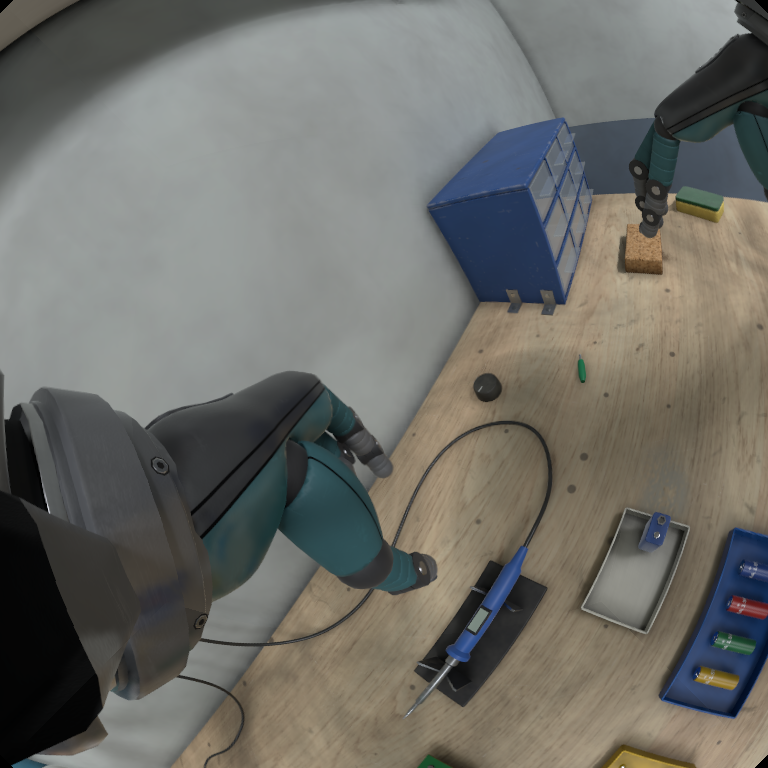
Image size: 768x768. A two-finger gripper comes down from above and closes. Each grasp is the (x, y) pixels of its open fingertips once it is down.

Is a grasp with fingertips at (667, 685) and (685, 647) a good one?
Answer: No

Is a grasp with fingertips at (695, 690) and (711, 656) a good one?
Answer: Yes

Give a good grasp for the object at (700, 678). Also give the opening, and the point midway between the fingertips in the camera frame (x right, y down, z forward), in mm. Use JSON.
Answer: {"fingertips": [[703, 695], [723, 657]], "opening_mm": 37, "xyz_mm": [275, 245, 75]}

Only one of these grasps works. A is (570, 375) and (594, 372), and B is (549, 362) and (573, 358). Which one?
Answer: A

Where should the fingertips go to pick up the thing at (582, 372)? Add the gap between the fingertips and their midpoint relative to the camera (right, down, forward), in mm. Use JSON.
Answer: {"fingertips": [[569, 371], [594, 367]], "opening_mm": 33, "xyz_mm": [246, -18, 348]}

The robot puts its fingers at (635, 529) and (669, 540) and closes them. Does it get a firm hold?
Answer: Yes

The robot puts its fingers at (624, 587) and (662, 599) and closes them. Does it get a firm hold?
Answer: No

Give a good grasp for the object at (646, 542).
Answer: [[634, 527], [670, 541]]

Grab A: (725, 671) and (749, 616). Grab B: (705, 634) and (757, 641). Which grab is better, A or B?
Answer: B

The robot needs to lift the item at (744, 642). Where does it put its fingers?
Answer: [[721, 661], [739, 623]]

